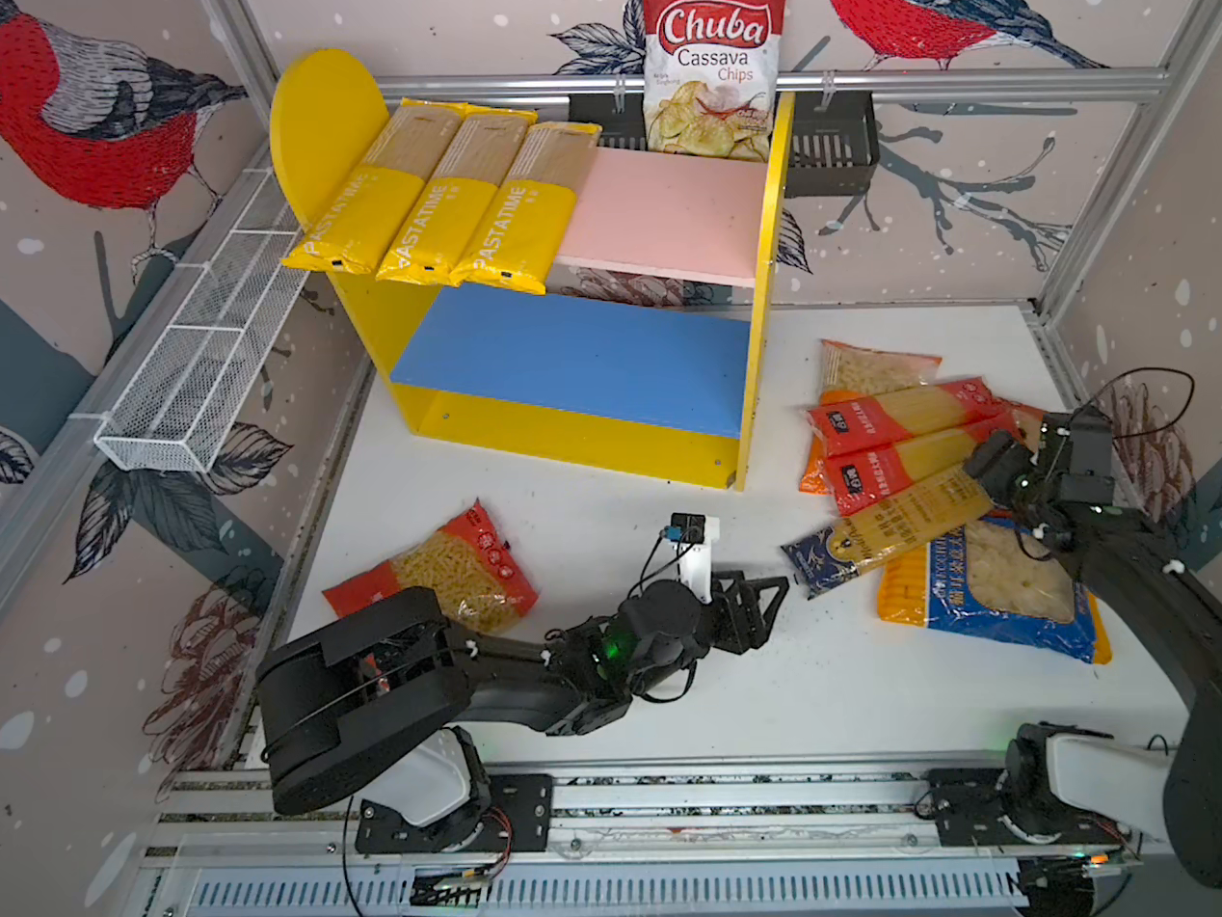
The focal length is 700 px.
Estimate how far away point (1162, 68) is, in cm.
93.4
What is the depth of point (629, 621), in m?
0.624
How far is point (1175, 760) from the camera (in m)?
0.458
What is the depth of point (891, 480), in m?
0.953
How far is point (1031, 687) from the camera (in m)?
0.859
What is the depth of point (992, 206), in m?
1.129
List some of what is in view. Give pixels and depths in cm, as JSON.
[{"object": "orange macaroni bag", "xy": [846, 370], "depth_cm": 109.2}, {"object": "white wire basket", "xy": [170, 418], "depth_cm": 70.6}, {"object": "Chuba cassava chips bag", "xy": [712, 36], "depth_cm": 85.8}, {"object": "yellow pink blue shelf", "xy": [644, 348], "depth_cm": 99.7}]
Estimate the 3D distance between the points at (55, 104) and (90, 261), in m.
0.146
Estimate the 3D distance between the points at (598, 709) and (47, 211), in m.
0.673
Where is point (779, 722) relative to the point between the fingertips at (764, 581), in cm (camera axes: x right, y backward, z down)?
1.7, -0.3, 16.4
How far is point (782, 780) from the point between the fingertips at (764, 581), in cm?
21.3
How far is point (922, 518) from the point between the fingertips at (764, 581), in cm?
23.7
